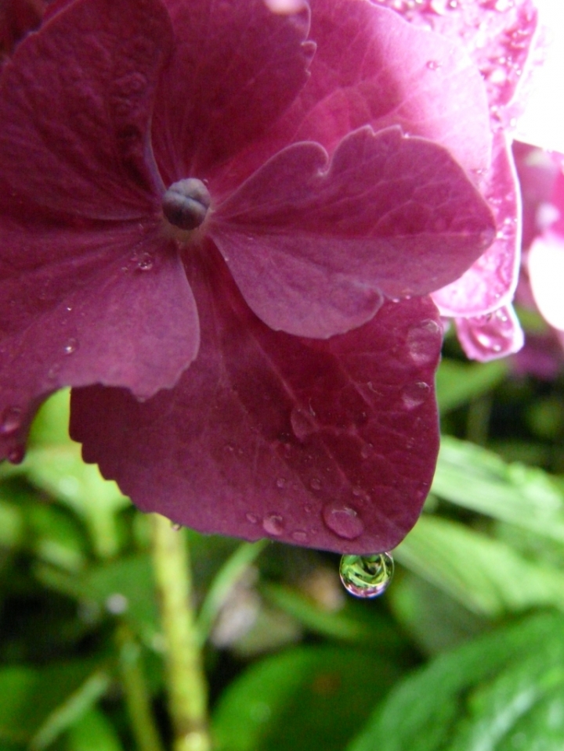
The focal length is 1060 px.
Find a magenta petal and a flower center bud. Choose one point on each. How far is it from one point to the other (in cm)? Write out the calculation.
Magenta petal: at (281, 427), depth: about 7.3 cm
Flower center bud: at (186, 203), depth: about 7.0 cm
Gap across the image: about 1.6 cm
Depth gap = 7.3 - 7.0 = 0.3 cm
Straight-line distance = sqrt(gap across the image^2 + depth gap^2) = sqrt(1.6^2 + 0.3^2) = 1.6 cm
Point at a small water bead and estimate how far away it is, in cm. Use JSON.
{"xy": [366, 573], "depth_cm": 7.6}
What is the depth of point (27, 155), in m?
0.070
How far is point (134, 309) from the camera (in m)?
0.070
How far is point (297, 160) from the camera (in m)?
0.070
